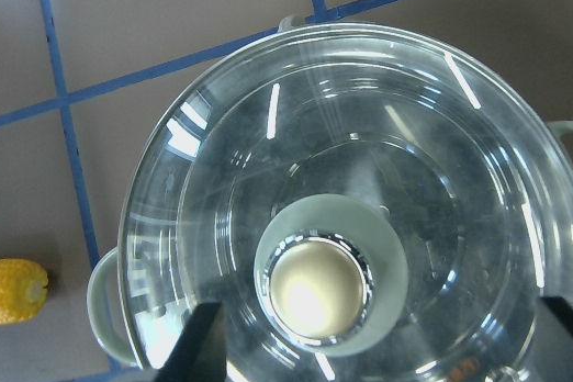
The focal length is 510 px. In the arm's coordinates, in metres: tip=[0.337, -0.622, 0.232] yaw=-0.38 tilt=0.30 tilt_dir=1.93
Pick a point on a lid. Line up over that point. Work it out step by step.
Lid: at (337, 270)
Where the gripper would land: (397, 274)
Error right in the picture ≈ -0.022 m
Error up in the picture ≈ 0.005 m
Picture right, in the arm's axes = (cos(yaw), sin(yaw)) = (cos(-0.38), sin(-0.38)) = (0.929, -0.371)
Picture up, in the arm's axes = (-sin(yaw), cos(yaw)) = (0.371, 0.929)
Move = error right × picture right + error up × picture up = -0.022 × (0.929, -0.371) + 0.005 × (0.371, 0.929) = (-0.019, 0.013) m
Target = tip + move = (0.337, -0.622) + (-0.019, 0.013) = (0.318, -0.609) m
Length of the move = √((-0.019)² + 0.013²) = 0.023 m
Lined up before the move (within 0.02 m)? 0.023 ≥ 0.02, so no
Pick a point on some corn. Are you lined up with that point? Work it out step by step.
Corn: at (14, 281)
Where the gripper would land: (397, 274)
Error right in the picture ≈ -0.319 m
Error up in the picture ≈ -0.034 m
Picture right, in the arm's axes = (cos(yaw), sin(yaw)) = (cos(-0.38), sin(-0.38)) = (0.929, -0.371)
Picture up, in the arm's axes = (-sin(yaw), cos(yaw)) = (0.371, 0.929)
Move = error right × picture right + error up × picture up = -0.319 × (0.929, -0.371) + (-0.034) × (0.371, 0.929) = (-0.309, 0.087) m
Target = tip + move = (0.337, -0.622) + (-0.309, 0.087) = (0.028, -0.535) m
Length of the move = √((-0.309)² + 0.087²) = 0.321 m
Lined up (within 0.02 m)? 0.321 ≥ 0.02, so no
